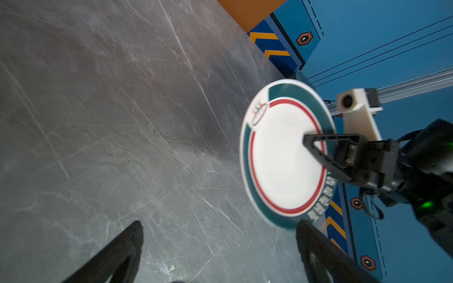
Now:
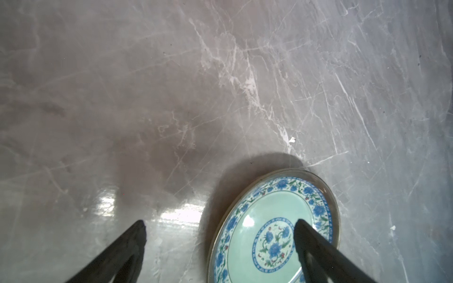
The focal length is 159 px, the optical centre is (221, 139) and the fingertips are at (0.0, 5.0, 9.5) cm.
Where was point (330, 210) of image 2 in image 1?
out of view
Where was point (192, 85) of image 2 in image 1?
out of view
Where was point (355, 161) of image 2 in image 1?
[229, 251]
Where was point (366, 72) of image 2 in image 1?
[225, 184]
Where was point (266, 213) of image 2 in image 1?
out of view
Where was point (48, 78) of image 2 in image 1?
out of view
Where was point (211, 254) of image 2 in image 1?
out of view
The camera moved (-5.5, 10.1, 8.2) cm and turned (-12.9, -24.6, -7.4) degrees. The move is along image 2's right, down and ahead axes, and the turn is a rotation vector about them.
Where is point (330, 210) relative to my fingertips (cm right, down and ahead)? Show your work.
In image 1: out of view, so can't triangulate
Estimated depth ≈ 17.0 cm
Right of the camera ≈ 11.7 cm
Down from the camera ≈ 7.2 cm
From the fingertips = (right, down, depth) - fingertips = (11.7, 7.2, 17.0) - (0.0, 5.0, 9.5) = (11.7, 2.2, 7.5) cm
Would closing now pinch that exact spot? no
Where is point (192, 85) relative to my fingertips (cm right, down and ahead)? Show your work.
In image 1: out of view, so can't triangulate
Estimated depth ≈ 12.4 cm
Right of the camera ≈ -2.3 cm
Down from the camera ≈ -3.9 cm
From the fingertips = (right, down, depth) - fingertips = (-2.3, -3.9, 12.4) - (0.0, 5.0, 9.5) = (-2.3, -8.9, 2.9) cm
Would closing now pinch that exact spot? no
